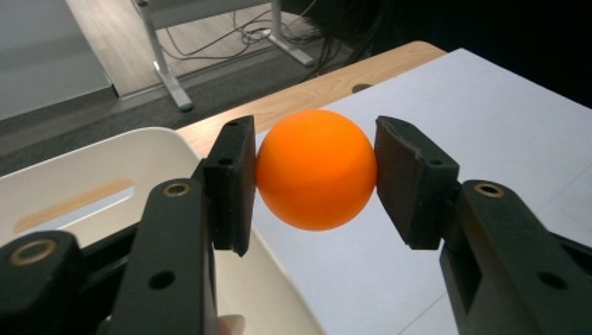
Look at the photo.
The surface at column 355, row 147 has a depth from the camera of 0.11 m.
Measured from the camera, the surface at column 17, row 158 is 1.35 m away.
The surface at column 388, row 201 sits 0.10 m from the camera.
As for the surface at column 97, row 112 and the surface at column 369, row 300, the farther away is the surface at column 97, row 112.
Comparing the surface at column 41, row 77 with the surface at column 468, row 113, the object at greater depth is the surface at column 41, row 77.
